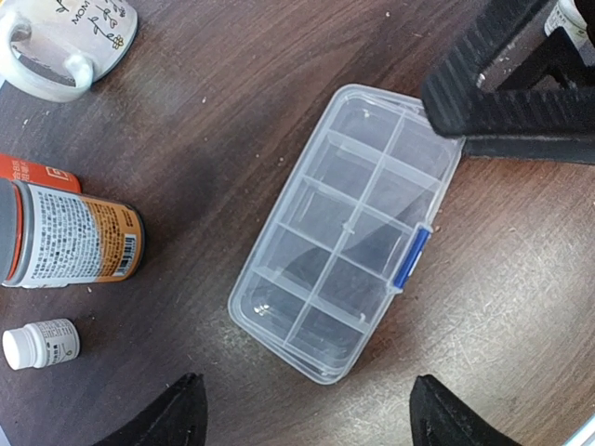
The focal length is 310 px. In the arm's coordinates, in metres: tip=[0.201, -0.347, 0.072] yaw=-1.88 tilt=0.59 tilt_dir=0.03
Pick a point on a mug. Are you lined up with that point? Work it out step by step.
Mug: pixel (77, 39)
Spot straight below the gripper: (332, 352)
Error right in the picture ≈ -0.177 m
Error up in the picture ≈ 0.201 m
Picture right, in the arm's axes = (cos(yaw), sin(yaw)) = (cos(-1.88), sin(-1.88)) = (-0.304, -0.953)
Picture up, in the arm's axes = (-sin(yaw), cos(yaw)) = (0.953, -0.304)
Move = error right × picture right + error up × picture up = -0.177 × (-0.304, -0.953) + 0.201 × (0.953, -0.304) = (0.245, 0.108) m
New position = tip + move = (0.201, -0.347) + (0.245, 0.108) = (0.446, -0.239) m
Distance to move = √(0.245² + 0.108²) = 0.268 m
Lined up (within 0.02 m)? 0.268 ≥ 0.02, so no
